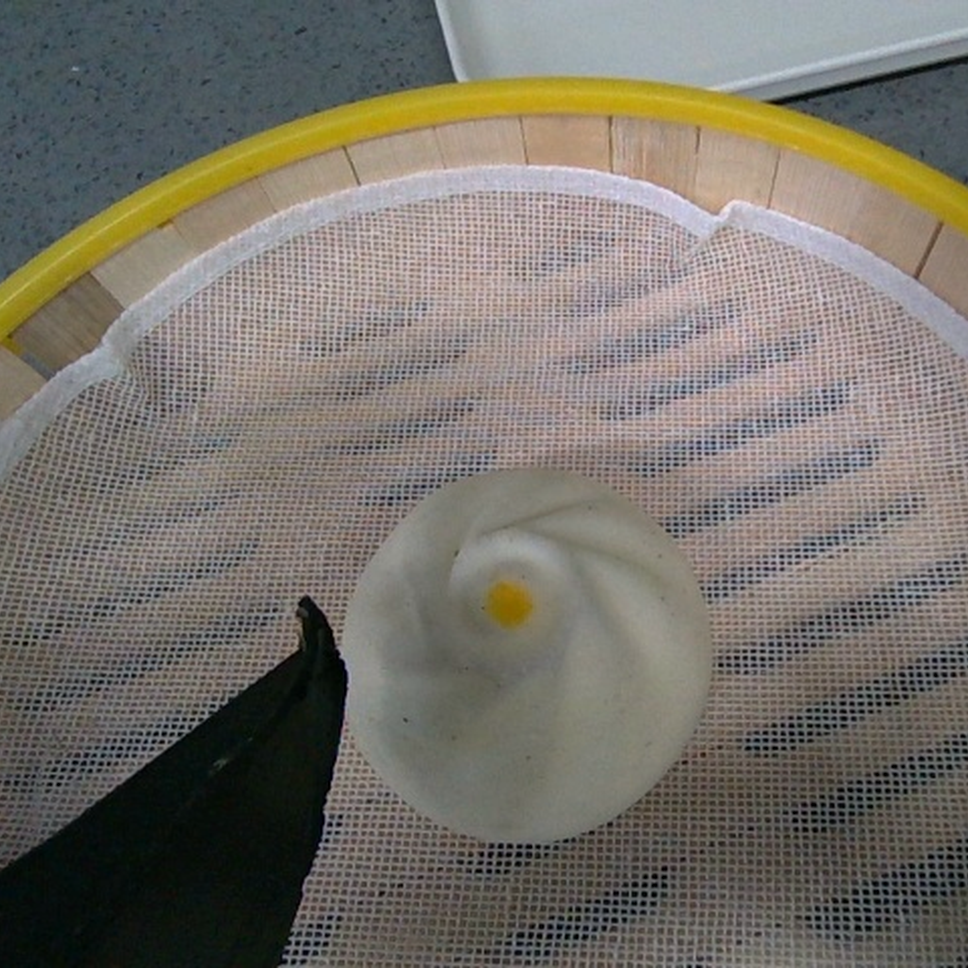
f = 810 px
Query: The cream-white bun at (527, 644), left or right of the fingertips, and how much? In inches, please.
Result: Approximately 0.7 in to the left.
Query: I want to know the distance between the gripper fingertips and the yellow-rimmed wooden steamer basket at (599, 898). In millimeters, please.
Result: About 47 mm from the yellow-rimmed wooden steamer basket at (599, 898).
